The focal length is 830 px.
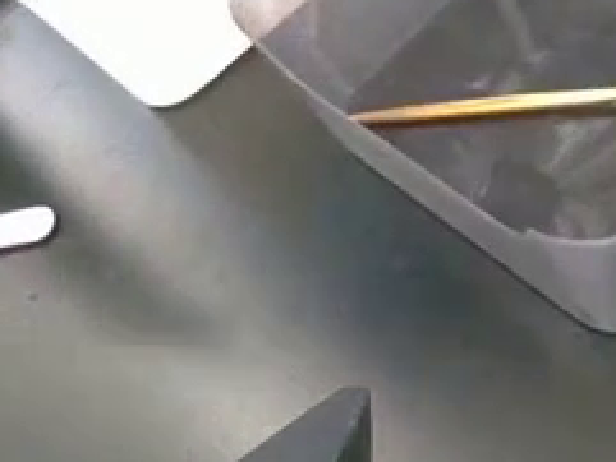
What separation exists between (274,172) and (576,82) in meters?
0.138

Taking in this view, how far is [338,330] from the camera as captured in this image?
0.327 meters

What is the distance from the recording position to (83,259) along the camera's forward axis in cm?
40.9

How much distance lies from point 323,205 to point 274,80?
83 mm

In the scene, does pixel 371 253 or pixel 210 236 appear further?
pixel 210 236

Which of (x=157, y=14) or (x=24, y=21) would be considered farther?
(x=24, y=21)

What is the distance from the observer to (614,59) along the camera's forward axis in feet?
1.080

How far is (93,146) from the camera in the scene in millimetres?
448

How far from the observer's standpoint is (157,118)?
0.437 meters

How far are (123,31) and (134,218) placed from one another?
0.084 metres

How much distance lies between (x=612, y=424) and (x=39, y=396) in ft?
0.801

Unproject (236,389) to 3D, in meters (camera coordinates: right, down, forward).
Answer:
(-0.027, 0.063, 0.335)

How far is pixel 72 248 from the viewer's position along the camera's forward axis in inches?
16.39

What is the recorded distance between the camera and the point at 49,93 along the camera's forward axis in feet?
1.591

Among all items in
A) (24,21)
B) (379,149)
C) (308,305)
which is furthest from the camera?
(24,21)

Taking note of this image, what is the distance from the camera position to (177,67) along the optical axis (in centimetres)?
42.3

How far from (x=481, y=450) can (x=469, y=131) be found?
0.445 ft

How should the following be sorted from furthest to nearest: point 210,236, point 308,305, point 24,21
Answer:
point 24,21 → point 210,236 → point 308,305

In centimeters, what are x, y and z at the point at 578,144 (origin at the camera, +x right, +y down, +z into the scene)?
(10.7, -3.5, 31.8)

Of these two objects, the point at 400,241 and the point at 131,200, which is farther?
the point at 131,200

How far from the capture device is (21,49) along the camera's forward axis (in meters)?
0.517

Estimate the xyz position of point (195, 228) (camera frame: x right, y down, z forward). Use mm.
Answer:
(-48, -1, 389)

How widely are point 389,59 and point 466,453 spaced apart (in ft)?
0.608
